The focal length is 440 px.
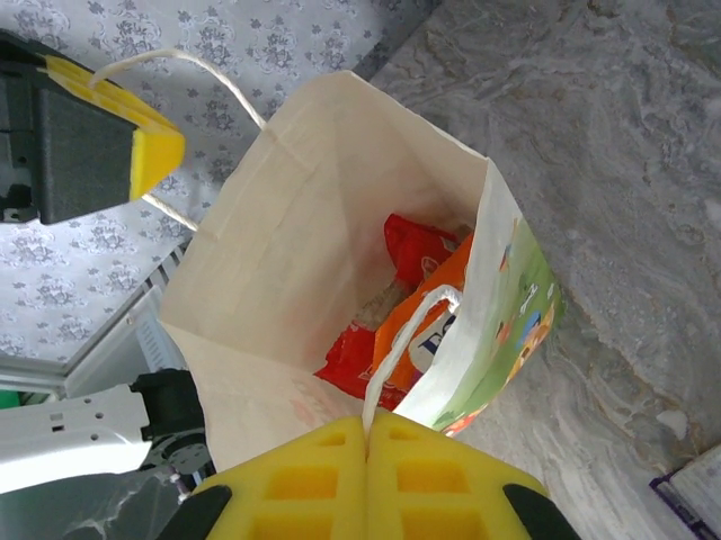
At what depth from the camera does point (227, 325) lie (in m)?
0.31

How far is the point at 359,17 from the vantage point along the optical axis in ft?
2.01

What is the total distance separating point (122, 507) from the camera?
0.56m

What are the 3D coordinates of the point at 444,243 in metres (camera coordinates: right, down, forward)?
(0.070, -0.023, 0.373)

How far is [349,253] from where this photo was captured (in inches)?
15.06

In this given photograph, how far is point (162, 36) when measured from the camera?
0.49m

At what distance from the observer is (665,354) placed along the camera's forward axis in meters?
0.36

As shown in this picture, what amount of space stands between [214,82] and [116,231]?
0.25 metres

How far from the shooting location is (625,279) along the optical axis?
39.0 cm

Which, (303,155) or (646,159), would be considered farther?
(646,159)

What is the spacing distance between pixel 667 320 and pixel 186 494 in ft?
1.79

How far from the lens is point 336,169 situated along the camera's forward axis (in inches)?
12.75

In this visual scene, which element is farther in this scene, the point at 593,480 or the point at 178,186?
the point at 178,186

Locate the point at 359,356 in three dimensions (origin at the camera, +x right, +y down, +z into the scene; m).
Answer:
(-0.002, 0.069, 0.355)

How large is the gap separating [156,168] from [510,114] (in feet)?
1.37

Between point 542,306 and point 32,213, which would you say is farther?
point 542,306

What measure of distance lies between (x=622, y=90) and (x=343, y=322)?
14.60 inches
